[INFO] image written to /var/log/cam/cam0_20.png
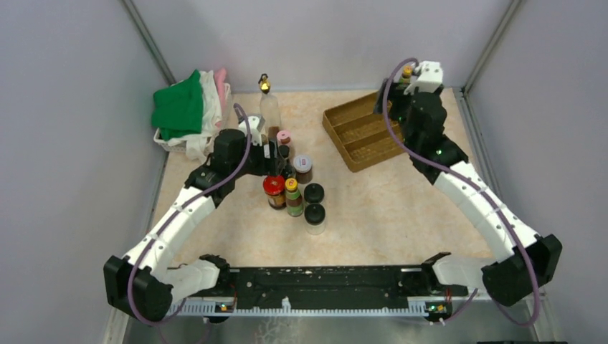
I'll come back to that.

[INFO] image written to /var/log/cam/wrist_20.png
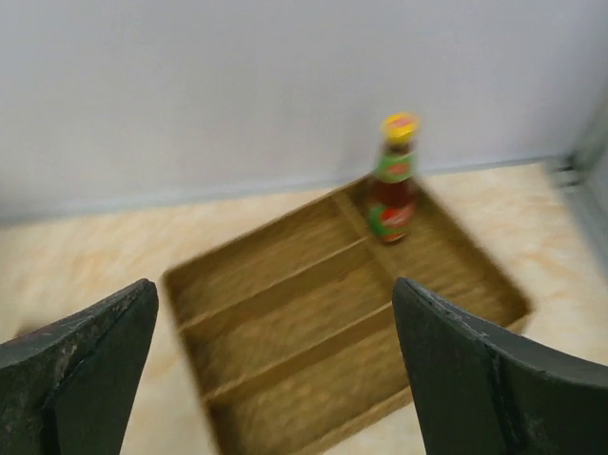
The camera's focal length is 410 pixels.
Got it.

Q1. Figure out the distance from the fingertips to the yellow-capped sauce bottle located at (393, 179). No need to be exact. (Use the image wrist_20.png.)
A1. Approximately 0.33 m

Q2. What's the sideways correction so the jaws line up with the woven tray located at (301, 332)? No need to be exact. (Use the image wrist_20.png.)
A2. Right 0.02 m

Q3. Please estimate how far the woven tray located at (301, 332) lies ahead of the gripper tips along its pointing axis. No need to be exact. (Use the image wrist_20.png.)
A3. Approximately 0.15 m

